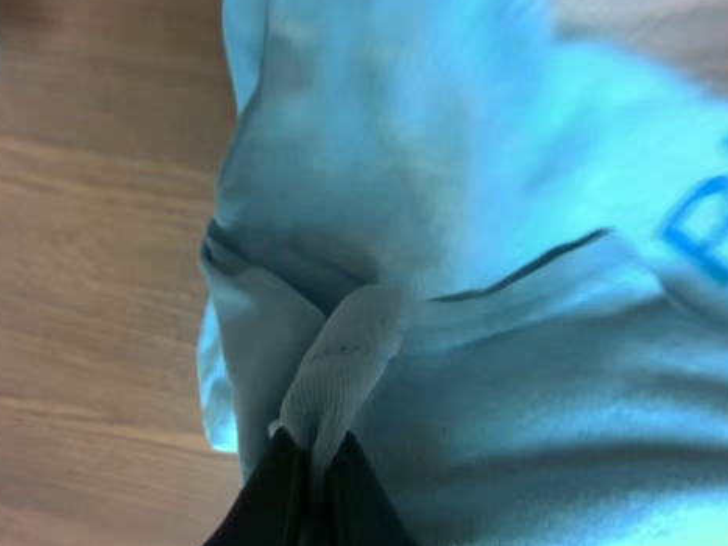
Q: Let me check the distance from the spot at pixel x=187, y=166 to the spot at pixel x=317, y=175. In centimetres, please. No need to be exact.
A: Roughly 6 centimetres.
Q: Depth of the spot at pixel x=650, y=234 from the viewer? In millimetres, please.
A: Roughly 205 millimetres.
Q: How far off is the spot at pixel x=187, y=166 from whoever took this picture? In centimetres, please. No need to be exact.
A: Roughly 21 centimetres.
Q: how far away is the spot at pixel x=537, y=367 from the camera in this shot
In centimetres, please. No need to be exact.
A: Roughly 21 centimetres.
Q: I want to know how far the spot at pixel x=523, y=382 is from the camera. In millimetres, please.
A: Roughly 214 millimetres.
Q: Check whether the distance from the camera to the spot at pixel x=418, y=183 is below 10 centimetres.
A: No.
